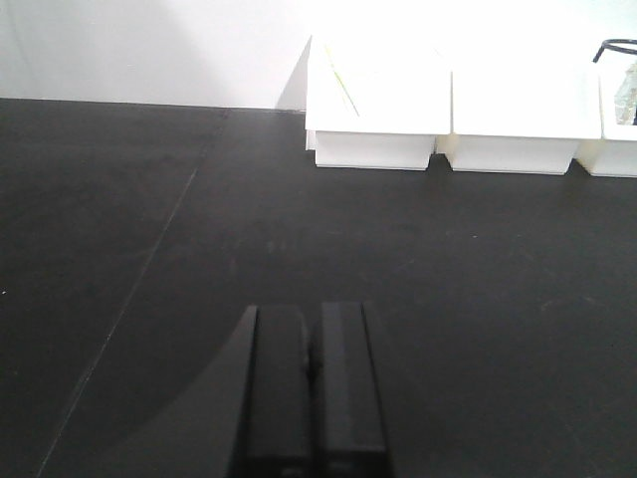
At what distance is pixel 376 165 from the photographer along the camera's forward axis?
56.2cm

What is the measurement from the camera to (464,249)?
429 millimetres

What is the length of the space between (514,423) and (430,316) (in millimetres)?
91

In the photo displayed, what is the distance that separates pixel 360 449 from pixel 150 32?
0.731m

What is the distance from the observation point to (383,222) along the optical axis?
0.462 metres

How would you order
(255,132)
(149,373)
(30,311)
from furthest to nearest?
(255,132) → (30,311) → (149,373)

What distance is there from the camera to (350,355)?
92 millimetres

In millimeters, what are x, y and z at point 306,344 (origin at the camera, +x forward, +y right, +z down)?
(97, -1, 25)

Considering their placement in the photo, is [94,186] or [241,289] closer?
[241,289]

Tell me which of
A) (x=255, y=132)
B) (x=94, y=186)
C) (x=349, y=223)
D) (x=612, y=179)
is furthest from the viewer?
(x=255, y=132)

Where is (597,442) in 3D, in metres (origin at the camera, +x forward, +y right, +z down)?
(0.272, 0.158, 0.124)

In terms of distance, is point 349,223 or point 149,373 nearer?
point 149,373

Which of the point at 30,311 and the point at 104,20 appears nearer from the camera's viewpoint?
the point at 30,311

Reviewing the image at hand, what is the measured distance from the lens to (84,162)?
56.0 centimetres

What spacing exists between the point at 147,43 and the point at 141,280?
451 millimetres

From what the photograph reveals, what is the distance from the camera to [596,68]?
541 mm

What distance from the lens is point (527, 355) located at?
326 mm

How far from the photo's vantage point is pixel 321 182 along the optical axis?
52.9cm

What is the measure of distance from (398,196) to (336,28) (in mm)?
305

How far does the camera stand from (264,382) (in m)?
0.087

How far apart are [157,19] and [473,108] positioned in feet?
1.469

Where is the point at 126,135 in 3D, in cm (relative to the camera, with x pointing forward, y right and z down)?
(63.1, -23.3, -10.4)

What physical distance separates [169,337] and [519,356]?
0.231 meters
